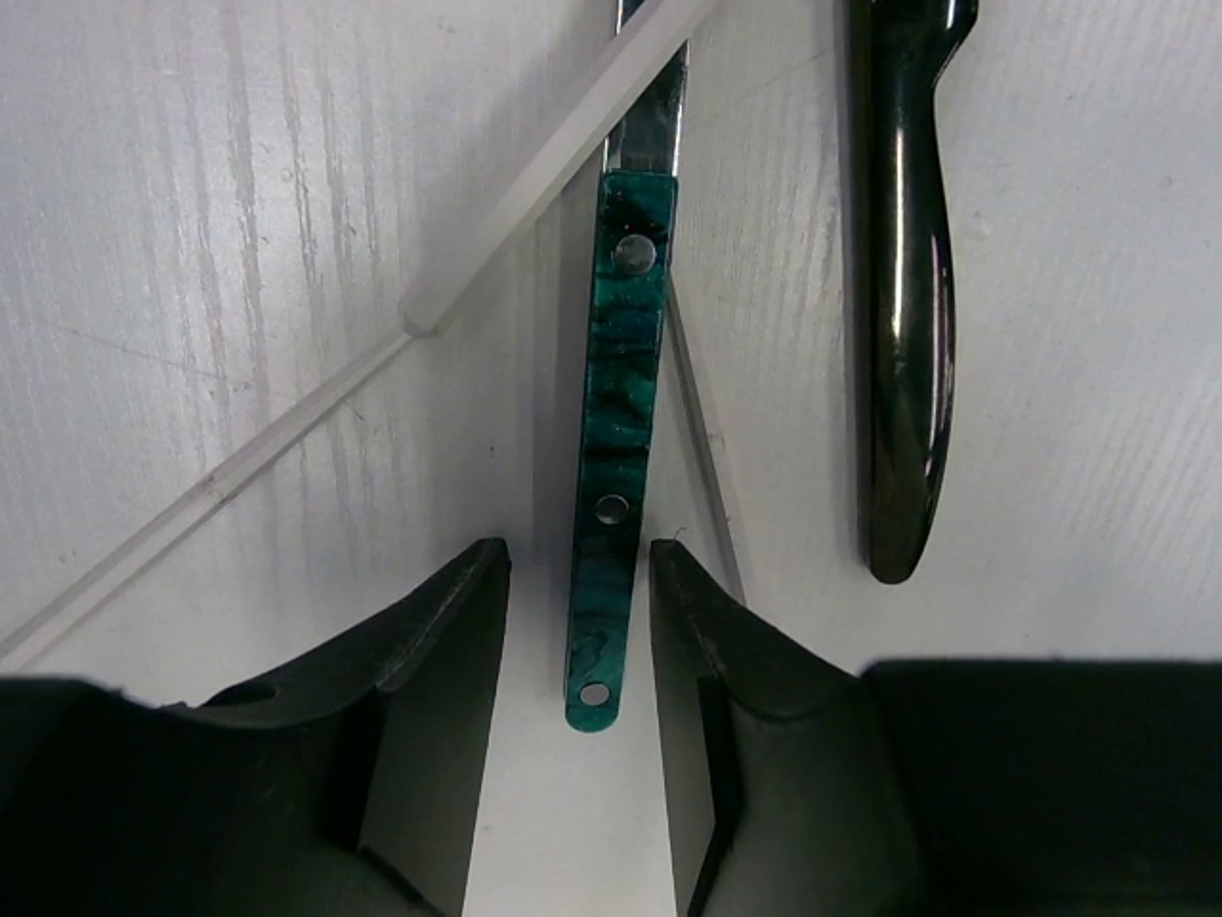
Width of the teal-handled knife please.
0.5 inches
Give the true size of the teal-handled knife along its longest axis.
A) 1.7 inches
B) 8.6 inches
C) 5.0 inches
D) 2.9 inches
C) 5.0 inches
